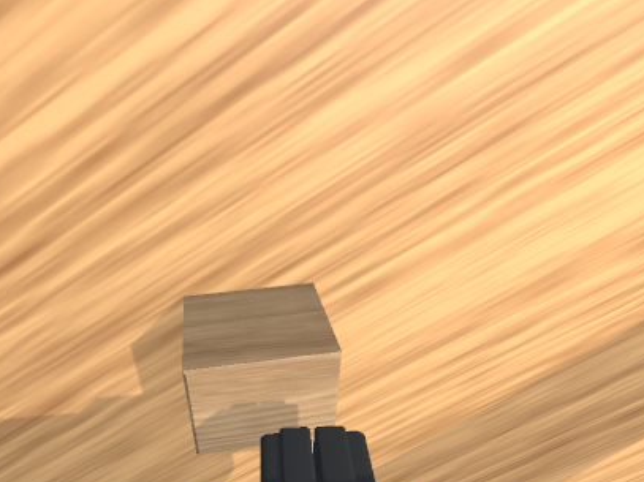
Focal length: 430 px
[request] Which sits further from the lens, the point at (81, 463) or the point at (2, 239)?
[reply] The point at (81, 463)
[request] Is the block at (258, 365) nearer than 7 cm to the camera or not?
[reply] No
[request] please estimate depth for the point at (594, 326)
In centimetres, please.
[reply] Roughly 24.0 cm
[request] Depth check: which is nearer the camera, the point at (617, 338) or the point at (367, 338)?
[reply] The point at (367, 338)
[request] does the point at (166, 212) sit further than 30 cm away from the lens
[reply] No
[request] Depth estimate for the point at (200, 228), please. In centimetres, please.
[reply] Roughly 15.4 cm
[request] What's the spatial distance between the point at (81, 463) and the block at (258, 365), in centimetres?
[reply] Roughly 13.8 cm
